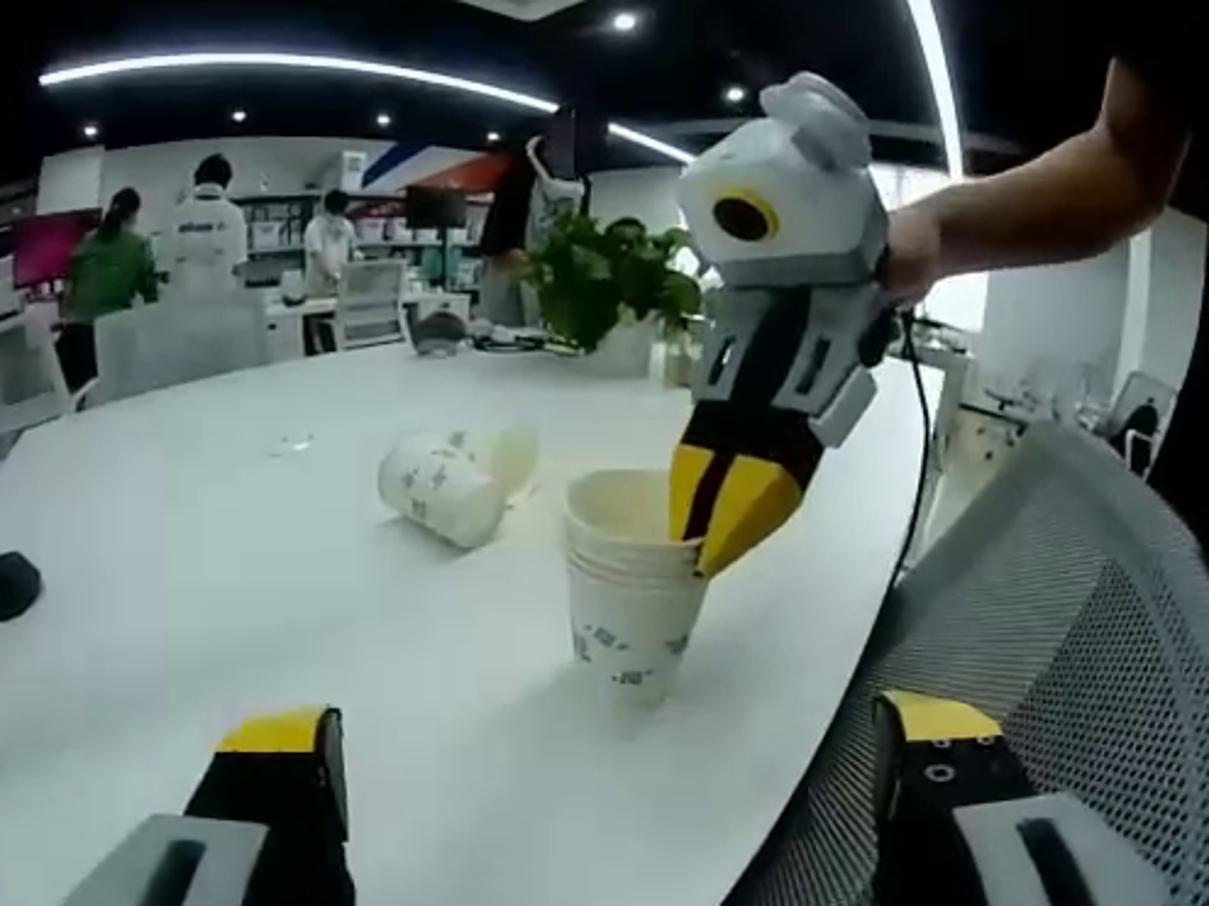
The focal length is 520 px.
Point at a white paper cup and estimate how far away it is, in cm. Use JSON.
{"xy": [433, 482], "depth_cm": 35.0}
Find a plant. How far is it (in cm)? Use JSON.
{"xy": [597, 274], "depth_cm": 80.3}
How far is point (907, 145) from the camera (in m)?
3.875
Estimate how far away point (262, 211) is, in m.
3.744
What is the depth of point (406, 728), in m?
0.209
